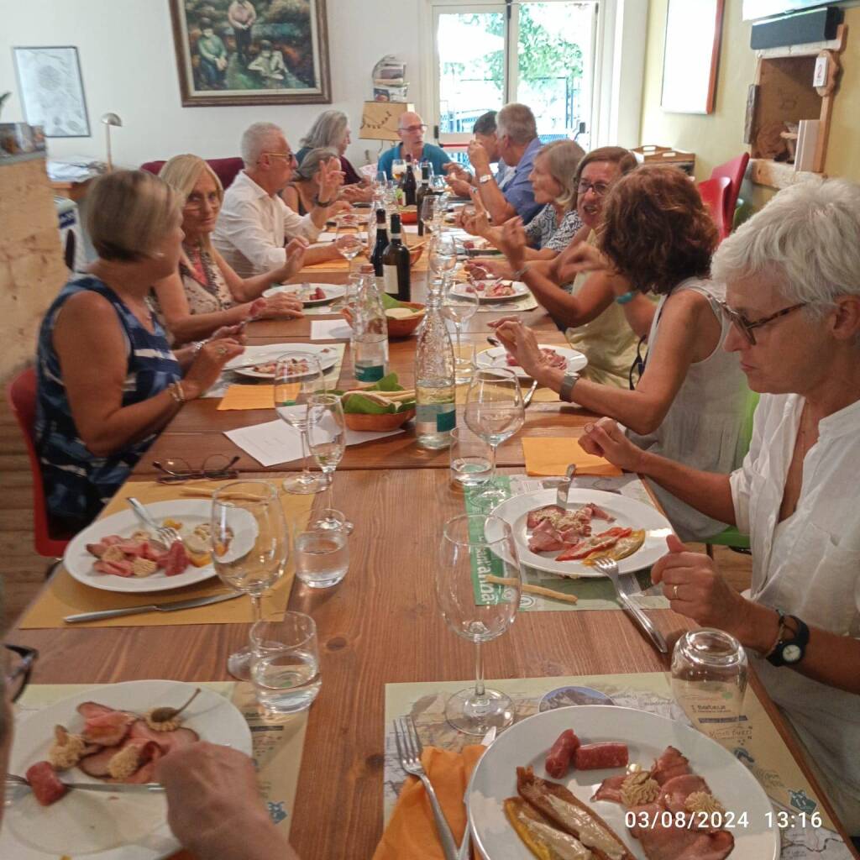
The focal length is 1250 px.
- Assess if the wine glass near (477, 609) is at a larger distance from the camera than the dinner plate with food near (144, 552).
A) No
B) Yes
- A
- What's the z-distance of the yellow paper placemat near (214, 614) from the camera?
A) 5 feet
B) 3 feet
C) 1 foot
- A
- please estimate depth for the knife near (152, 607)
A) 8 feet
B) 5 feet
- B
